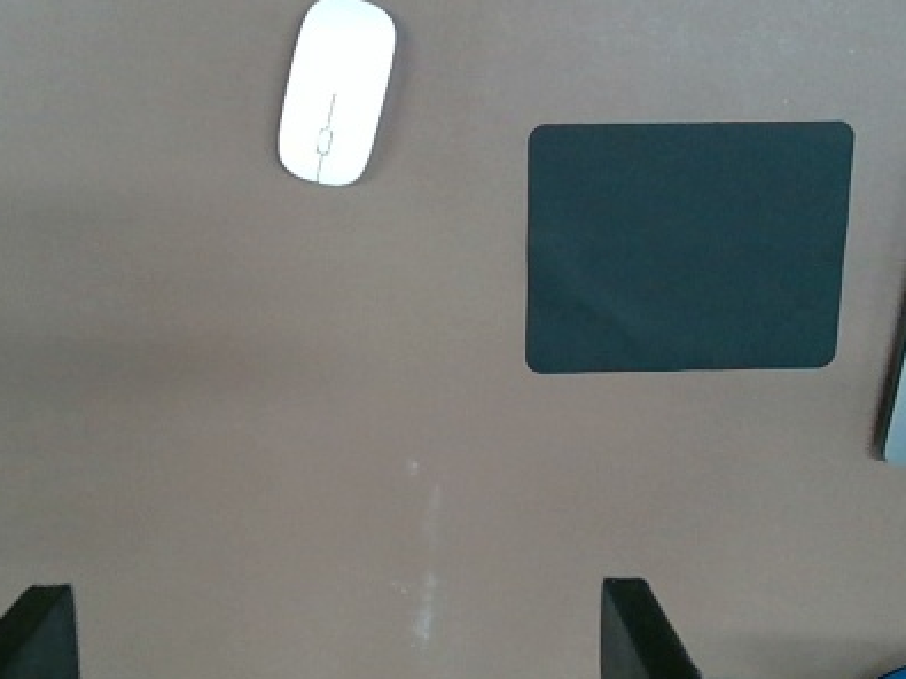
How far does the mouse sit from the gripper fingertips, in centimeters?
42.8

